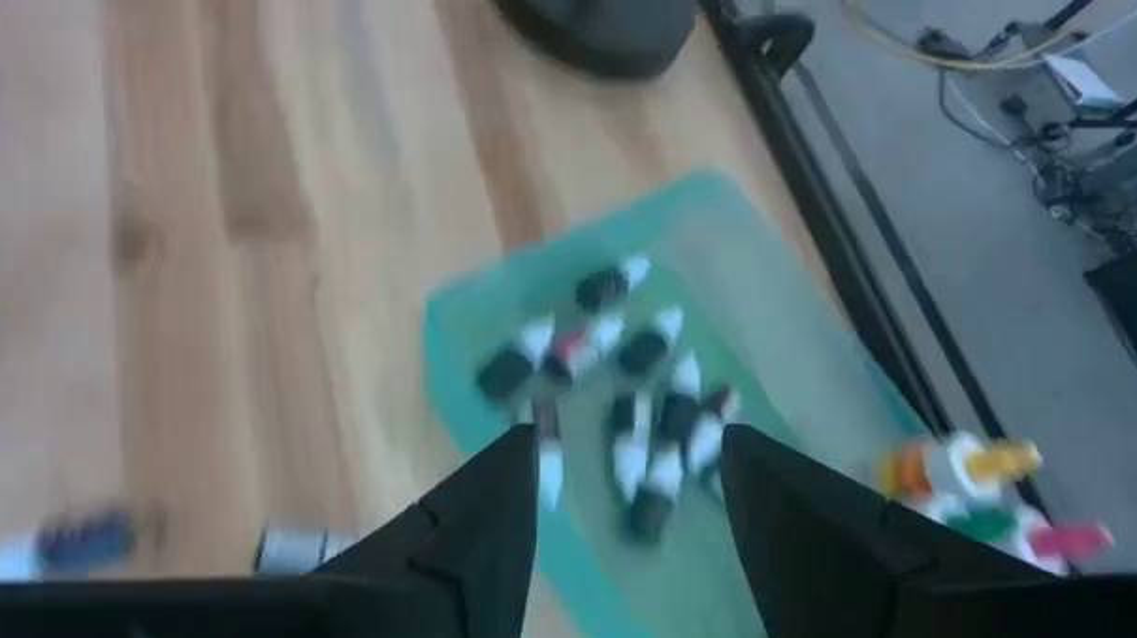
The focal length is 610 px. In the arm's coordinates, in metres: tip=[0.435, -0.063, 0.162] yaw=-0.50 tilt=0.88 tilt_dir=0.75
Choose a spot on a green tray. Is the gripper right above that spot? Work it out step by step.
Green tray: at (656, 601)
Spot straight below the gripper: (450, 561)
Gap right in the picture ≈ 0.095 m
Gap up in the picture ≈ -0.013 m
Picture right, in the arm's axes = (cos(yaw), sin(yaw)) = (cos(-0.50), sin(-0.50)) = (0.878, -0.479)
Picture up, in the arm's axes = (-sin(yaw), cos(yaw)) = (0.479, 0.878)
Move = gap right × picture right + gap up × picture up = 0.095 × (0.878, -0.479) + (-0.013) × (0.479, 0.878) = (0.077, -0.057) m
Target = tip + move = (0.435, -0.063) + (0.077, -0.057) = (0.512, -0.120) m
Distance to move = √(0.077² + (-0.057)²) = 0.096 m
Lined up (within 0.02 m)? 0.096 ≥ 0.02, so no
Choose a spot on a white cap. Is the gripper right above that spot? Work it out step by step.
White cap: at (669, 319)
Spot straight below the gripper: (450, 561)
Gap right in the picture ≈ 0.104 m
Gap up in the picture ≈ 0.126 m
Picture right, in the arm's axes = (cos(yaw), sin(yaw)) = (cos(-0.50), sin(-0.50)) = (0.878, -0.479)
Picture up, in the arm's axes = (-sin(yaw), cos(yaw)) = (0.479, 0.878)
Move = gap right × picture right + gap up × picture up = 0.104 × (0.878, -0.479) + 0.126 × (0.479, 0.878) = (0.152, 0.061) m
Target = tip + move = (0.435, -0.063) + (0.152, 0.061) = (0.587, -0.002) m
Distance to move = √(0.152² + 0.061²) = 0.164 m
Lined up (within 0.02 m)? 0.164 ≥ 0.02, so no
